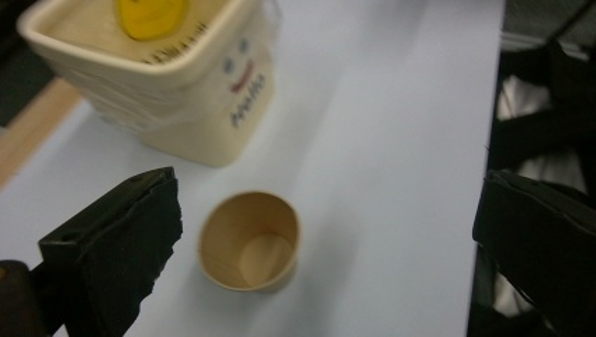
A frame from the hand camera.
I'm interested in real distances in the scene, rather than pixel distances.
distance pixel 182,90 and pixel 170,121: Around 1.6 inches.
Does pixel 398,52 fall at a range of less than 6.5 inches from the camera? No.
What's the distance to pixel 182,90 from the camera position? About 8.9 inches.
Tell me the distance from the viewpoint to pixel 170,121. Close to 10.0 inches.
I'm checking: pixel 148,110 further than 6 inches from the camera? Yes.
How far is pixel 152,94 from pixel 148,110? approx 0.9 inches
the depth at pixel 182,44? I'd say 14.2 inches.
